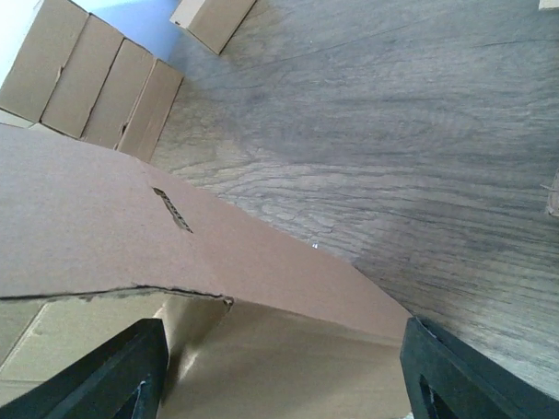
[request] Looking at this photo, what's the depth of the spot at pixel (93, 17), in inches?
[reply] I'd estimate 20.5 in.
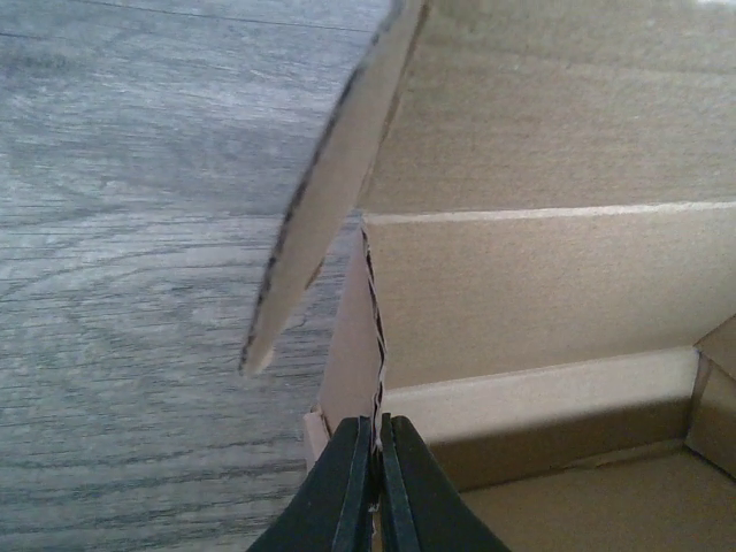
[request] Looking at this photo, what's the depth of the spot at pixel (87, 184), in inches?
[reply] I'd estimate 7.9 in.
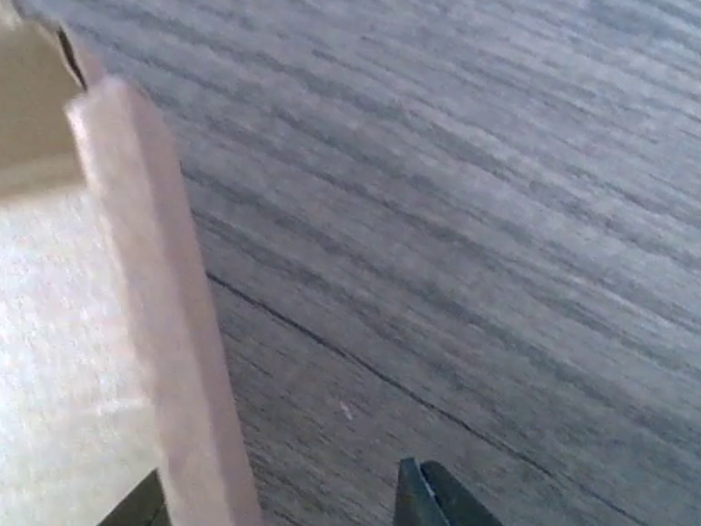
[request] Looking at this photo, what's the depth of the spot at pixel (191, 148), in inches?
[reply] I'd estimate 6.7 in.
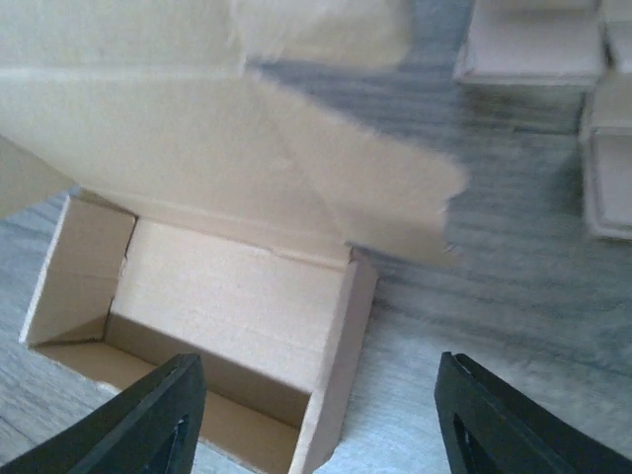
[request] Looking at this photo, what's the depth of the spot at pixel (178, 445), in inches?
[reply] I'd estimate 3.3 in.
